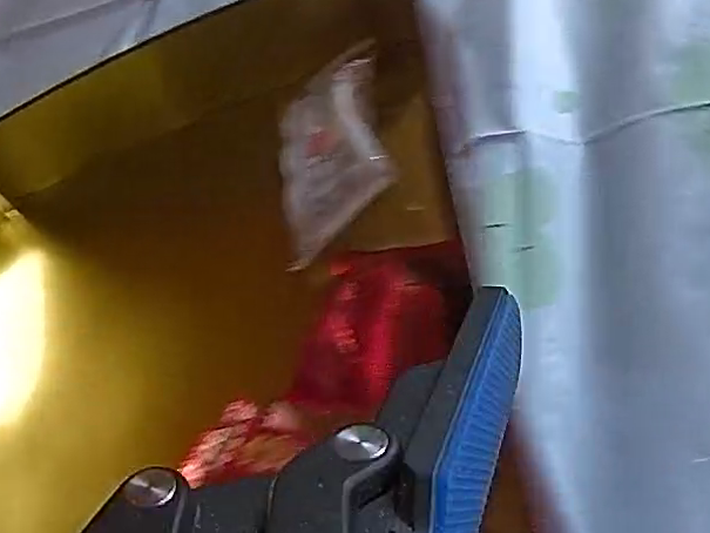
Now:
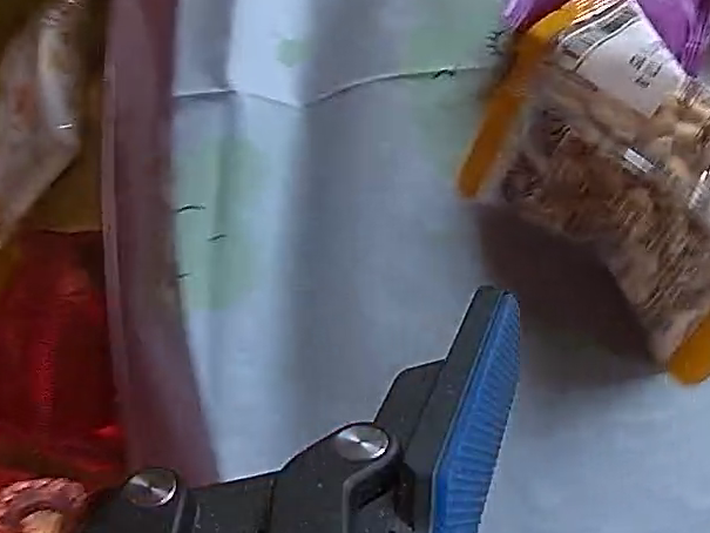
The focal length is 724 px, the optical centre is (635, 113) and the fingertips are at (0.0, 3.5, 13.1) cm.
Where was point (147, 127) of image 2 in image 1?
[453, 162]
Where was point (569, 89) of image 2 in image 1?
out of view
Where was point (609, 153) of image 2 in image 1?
out of view
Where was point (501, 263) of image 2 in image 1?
out of view
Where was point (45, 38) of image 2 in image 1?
[339, 92]
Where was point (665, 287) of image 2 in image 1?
out of view
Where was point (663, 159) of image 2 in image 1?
out of view
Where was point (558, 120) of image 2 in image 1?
out of view
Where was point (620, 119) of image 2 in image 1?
out of view
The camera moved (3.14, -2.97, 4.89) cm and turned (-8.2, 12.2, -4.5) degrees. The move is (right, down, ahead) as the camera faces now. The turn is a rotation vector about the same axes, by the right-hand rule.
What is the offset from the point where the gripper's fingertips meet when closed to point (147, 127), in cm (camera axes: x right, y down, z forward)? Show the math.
Same point in image 1: (453, 162)
Lens distortion: too large to triangulate
Estimated depth ≈ 17.2 cm
Right of the camera ≈ -13.9 cm
Down from the camera ≈ 0.4 cm
From the fingertips = (right, down, depth) - fingertips = (-13.9, 0.4, 17.2) - (0.0, 3.5, 13.1) = (-13.9, -3.1, 4.1) cm
Is that point where the fingertips would close? no
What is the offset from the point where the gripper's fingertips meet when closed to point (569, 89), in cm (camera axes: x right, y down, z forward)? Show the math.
Same point in image 1: out of view, so can't triangulate
Estimated depth ≈ 18.9 cm
Right of the camera = (x - centre x) * depth / focal length = (569 - 635) * 18.9 / 724 = -1.7 cm
Down from the camera = (y - centre y) * depth / focal length = (89 - 113) * 18.9 / 724 = -0.6 cm
From the fingertips = (right, down, depth) - fingertips = (-1.7, -0.6, 18.9) - (0.0, 3.5, 13.1) = (-1.7, -4.1, 5.8) cm
Is that point where the fingertips would close? no
